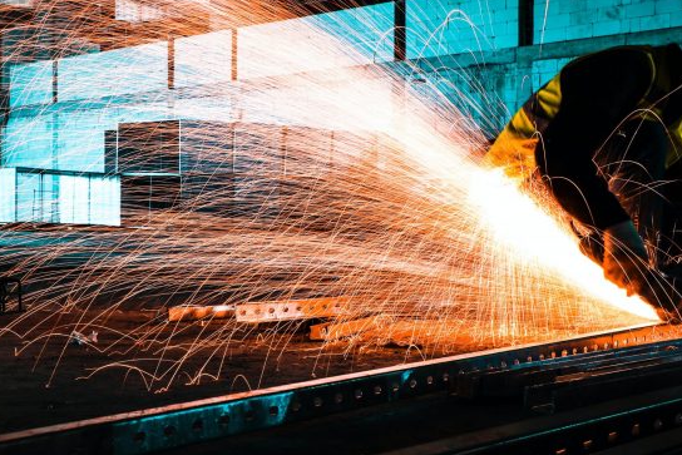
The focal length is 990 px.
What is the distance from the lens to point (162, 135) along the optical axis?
53.7 ft

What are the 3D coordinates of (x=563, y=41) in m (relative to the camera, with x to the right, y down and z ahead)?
(2.34, -1.95, 10.32)

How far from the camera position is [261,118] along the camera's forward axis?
47.5 ft

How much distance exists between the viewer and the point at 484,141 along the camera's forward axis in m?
9.24

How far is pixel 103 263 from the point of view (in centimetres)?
1113

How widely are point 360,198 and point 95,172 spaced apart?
26.7 ft

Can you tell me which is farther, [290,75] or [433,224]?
[290,75]

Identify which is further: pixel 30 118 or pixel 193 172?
pixel 30 118

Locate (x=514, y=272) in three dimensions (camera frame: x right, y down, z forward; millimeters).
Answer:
(1099, 286, 6221)

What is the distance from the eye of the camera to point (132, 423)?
2875 millimetres

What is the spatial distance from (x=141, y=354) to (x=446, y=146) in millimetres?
3562

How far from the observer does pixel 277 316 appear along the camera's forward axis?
616 centimetres

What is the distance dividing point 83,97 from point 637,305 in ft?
49.3

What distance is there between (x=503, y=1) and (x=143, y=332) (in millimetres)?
6720

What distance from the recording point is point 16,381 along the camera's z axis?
14.8 feet

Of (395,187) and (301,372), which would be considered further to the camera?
(395,187)

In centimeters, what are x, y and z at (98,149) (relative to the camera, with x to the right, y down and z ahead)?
(-458, -147, 1881)

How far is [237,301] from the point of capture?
800 centimetres

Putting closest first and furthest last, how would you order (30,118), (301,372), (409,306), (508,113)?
(301,372)
(409,306)
(508,113)
(30,118)

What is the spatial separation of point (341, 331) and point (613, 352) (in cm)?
173

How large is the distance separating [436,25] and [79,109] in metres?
8.90

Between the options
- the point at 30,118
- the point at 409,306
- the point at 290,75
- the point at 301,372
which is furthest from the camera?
the point at 30,118

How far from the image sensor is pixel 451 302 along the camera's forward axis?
695 cm
